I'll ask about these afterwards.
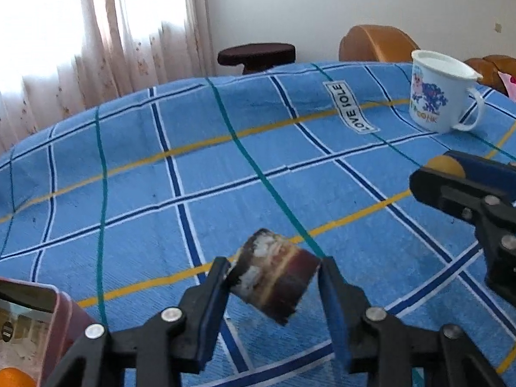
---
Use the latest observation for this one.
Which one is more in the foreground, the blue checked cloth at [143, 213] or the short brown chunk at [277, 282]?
Of the short brown chunk at [277, 282] and the blue checked cloth at [143, 213], the one nearer the lens is the short brown chunk.
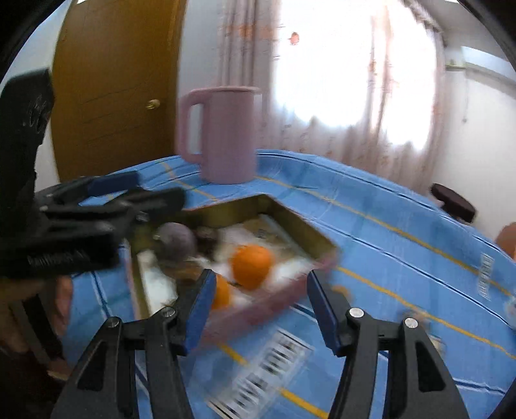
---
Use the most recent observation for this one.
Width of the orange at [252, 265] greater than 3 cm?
yes
